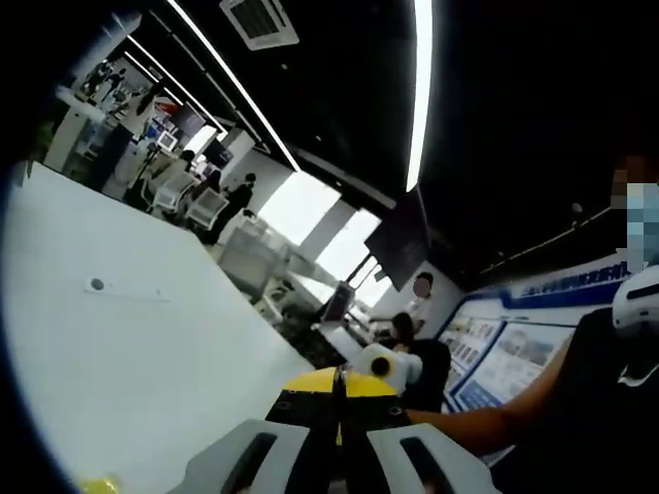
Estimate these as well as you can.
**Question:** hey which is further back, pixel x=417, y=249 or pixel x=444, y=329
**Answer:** I'd go with pixel x=444, y=329.

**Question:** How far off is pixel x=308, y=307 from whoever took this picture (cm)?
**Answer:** 226 cm.

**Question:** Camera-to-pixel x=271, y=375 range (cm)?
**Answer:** It's roughly 58 cm from the lens.

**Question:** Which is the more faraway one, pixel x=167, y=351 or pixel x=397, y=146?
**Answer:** Pixel x=397, y=146 lies farther out.

